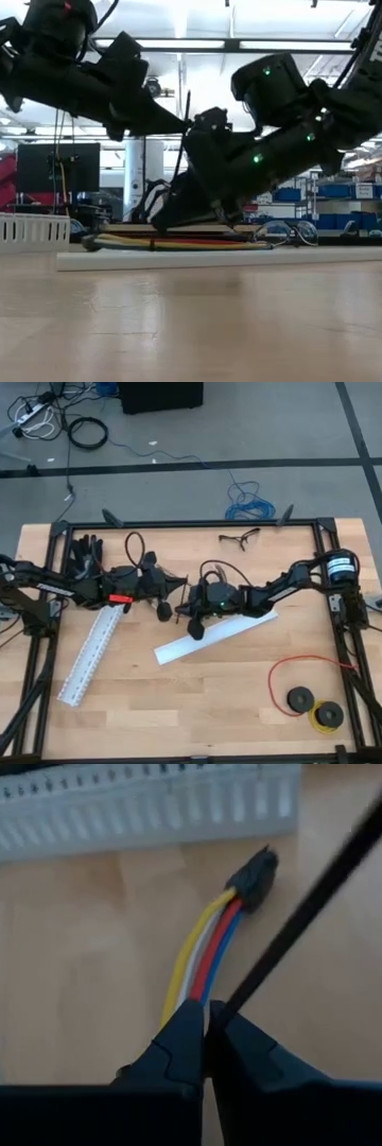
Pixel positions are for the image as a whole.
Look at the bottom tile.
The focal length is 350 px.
[request] The small dark plug located at (254, 874) or the point at (332, 1045): which one is nearer the camera?
A: the point at (332, 1045)
B: the small dark plug located at (254, 874)
[reply] A: the point at (332, 1045)
[request] In this picture, how far from the camera is the point at (192, 853)?
A: 11.4 cm
B: 49.5 cm
C: 23.8 cm
[reply] C: 23.8 cm
[request] Find the distance between the point at (334, 844) and the camera.
A: 38.0 cm
B: 115.1 cm
C: 66.1 cm
D: 21.9 cm
[reply] D: 21.9 cm
[request] Along the viewing direction, how far away is the point at (362, 1027)?
A: 13.8 cm
B: 45.2 cm
C: 30.5 cm
D: 20.5 cm
[reply] A: 13.8 cm
[request] What's the distance from my viewpoint to the point at (292, 897)?
A: 19.3 cm
B: 37.1 cm
[reply] A: 19.3 cm
[request] The point at (122, 917) is how far from the camera?
A: 68.2 cm
B: 20.6 cm
C: 30.7 cm
D: 45.8 cm
[reply] B: 20.6 cm
